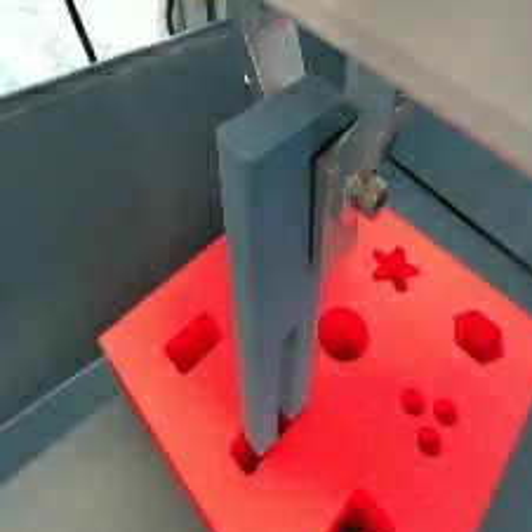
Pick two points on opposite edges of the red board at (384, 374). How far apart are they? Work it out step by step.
True size ≈ 23.2 cm
Opposite edges: (207, 521), (490, 287)
Size in the image = √((490 − 207)² + (521 − 287)²) = 367 px
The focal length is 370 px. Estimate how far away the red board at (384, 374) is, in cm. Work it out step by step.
Distance = focal length × true size ÷ size in the image = 370 × 23.2 ÷ 367 = 23.4 cm
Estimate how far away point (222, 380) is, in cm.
23.3
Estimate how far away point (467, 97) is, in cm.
6.5
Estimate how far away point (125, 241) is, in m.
0.282
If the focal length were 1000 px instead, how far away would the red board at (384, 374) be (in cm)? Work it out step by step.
Distance = focal length × true size ÷ size in the image = 1000 × 23.2 ÷ 367 = 63.2 cm
